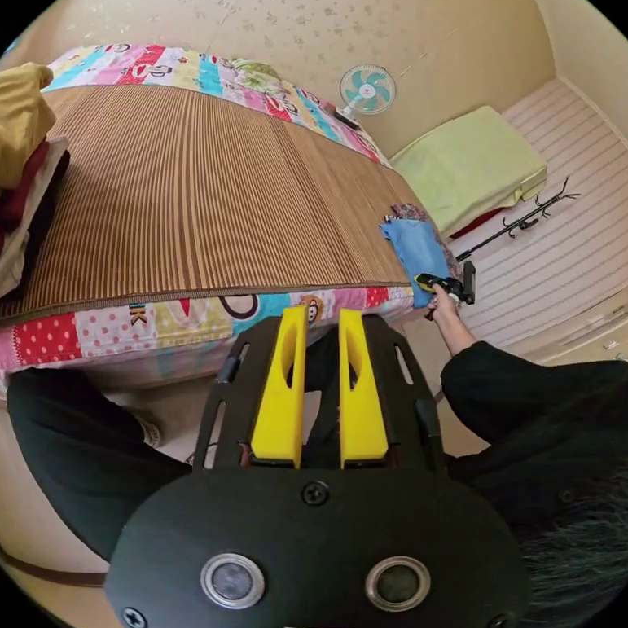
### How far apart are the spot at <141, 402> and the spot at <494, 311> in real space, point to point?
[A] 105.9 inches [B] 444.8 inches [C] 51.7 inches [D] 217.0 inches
A

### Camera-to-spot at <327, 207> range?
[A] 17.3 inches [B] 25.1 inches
B

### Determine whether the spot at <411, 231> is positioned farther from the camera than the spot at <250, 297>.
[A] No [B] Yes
B

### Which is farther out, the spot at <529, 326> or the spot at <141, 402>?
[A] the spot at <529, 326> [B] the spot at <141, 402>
A

